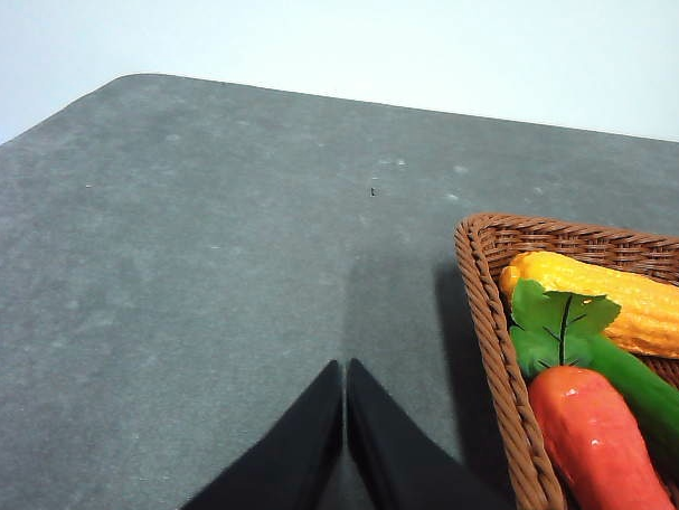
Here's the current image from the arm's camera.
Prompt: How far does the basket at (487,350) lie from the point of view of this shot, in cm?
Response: About 23.6 cm.

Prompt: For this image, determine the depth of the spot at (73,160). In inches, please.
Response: About 18.6 in.

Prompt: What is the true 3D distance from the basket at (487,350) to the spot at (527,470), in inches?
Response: About 2.4 in.

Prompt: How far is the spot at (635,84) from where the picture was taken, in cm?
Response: About 69.4 cm.

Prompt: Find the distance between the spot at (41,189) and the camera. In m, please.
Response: About 0.422 m.

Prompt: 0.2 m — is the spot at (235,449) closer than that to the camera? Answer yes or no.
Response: No.

